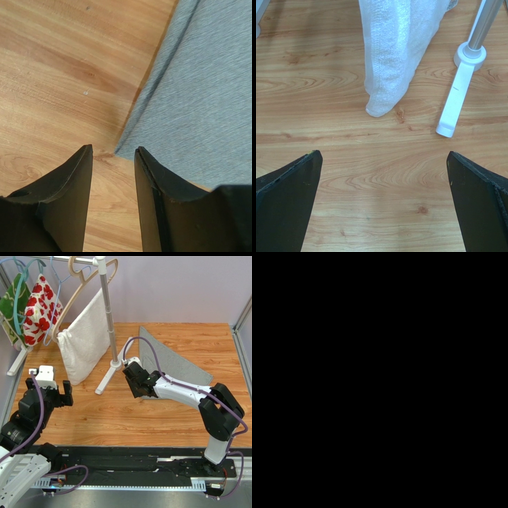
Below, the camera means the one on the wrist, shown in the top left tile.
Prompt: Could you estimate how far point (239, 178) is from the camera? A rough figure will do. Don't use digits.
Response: Twenty-four centimetres

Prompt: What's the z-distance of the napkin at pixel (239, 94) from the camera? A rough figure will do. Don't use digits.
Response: Twenty-one centimetres

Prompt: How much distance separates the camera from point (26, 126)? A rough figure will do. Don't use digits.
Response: Nineteen centimetres

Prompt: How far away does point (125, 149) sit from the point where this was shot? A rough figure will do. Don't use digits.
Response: Twenty-one centimetres

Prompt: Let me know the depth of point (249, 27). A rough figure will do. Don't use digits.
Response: Nineteen centimetres

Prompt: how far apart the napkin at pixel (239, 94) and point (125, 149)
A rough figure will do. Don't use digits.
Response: Twelve centimetres

